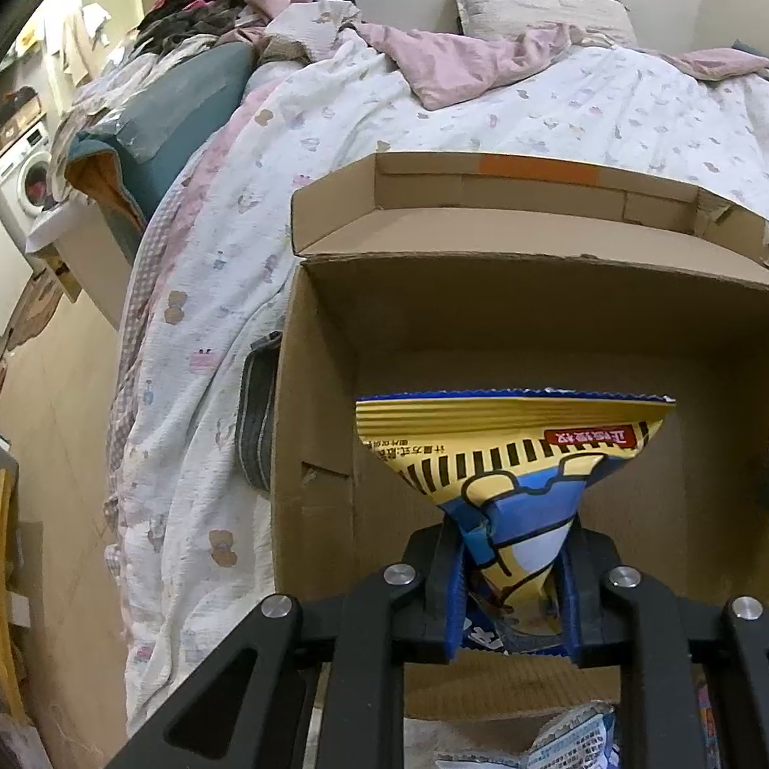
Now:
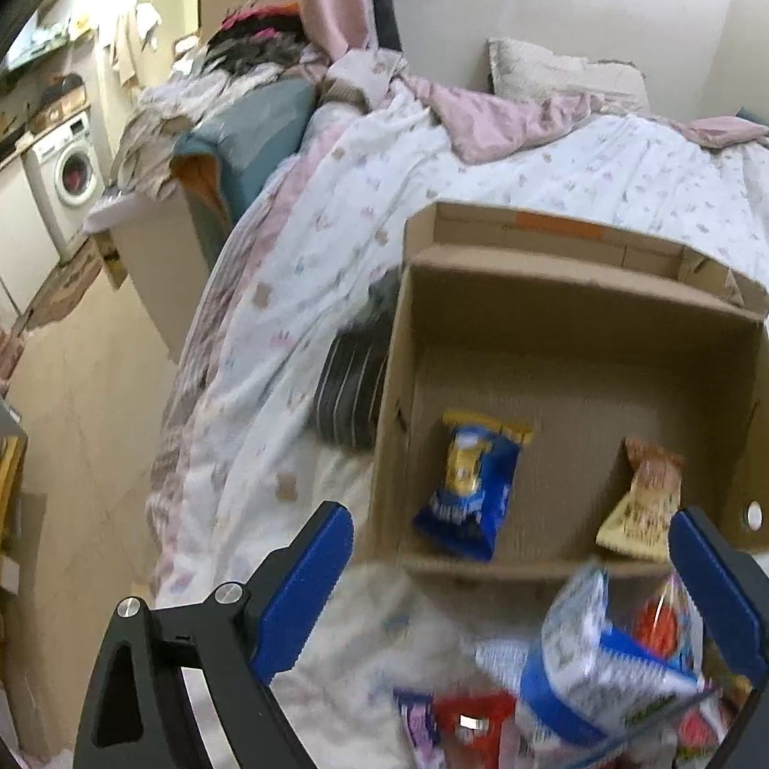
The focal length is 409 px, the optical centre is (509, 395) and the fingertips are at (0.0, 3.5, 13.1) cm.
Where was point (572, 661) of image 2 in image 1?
out of view
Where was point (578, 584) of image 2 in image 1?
[572, 722]
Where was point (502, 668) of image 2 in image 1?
out of view
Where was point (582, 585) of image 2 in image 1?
[578, 724]
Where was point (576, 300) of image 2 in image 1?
[559, 277]
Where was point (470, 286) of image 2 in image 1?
[395, 275]
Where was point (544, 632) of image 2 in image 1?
out of view
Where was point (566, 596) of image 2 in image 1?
[556, 731]
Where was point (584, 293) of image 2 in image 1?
[570, 267]
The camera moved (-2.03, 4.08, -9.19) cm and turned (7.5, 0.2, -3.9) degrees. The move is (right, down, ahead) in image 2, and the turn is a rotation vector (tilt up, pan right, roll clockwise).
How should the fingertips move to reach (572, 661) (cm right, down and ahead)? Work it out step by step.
Match in image 1: out of view, so can't triangulate
Estimated depth ~ 14.7 cm
Right of the camera ~ 2.7 cm
Down from the camera ~ 11.4 cm
Offset = (right, down, depth) - fingertips = (2.7, 11.4, 14.7) - (0.0, 3.5, 13.1) = (2.7, 7.9, 1.6) cm
If I closed now, would that point be between the fingertips? no
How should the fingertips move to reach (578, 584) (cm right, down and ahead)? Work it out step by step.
Match in image 1: (572, 722)
Lens distortion: too large to triangulate
Estimated depth ~ 19.0 cm
Right of the camera ~ 3.5 cm
Down from the camera ~ 9.6 cm
Offset = (right, down, depth) - fingertips = (3.5, 9.6, 19.0) - (0.0, 3.5, 13.1) = (3.5, 6.1, 5.9) cm
If I closed now, would that point be between the fingertips? no
